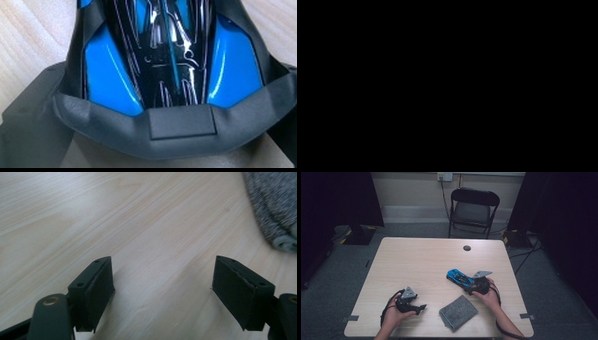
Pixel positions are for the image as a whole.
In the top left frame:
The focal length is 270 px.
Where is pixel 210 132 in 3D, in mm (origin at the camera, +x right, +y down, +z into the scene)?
(16, 12, 71)

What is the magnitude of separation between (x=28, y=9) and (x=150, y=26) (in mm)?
75

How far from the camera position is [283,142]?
81 mm

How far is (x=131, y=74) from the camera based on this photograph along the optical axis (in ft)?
0.276

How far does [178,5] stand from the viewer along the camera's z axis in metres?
0.090

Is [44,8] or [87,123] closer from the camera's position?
[87,123]

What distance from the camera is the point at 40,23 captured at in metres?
0.126

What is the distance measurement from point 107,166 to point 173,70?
43mm

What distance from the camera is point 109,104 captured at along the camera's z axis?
7.8cm

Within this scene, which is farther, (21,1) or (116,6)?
(21,1)

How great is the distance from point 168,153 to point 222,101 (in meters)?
0.023

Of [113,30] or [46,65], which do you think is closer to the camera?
[113,30]

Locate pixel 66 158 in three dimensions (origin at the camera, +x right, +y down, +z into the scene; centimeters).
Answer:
(-3.0, 2.7, 9.9)

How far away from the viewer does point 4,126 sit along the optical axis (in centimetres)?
6.2

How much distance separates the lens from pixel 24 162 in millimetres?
66

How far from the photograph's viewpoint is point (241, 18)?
91mm
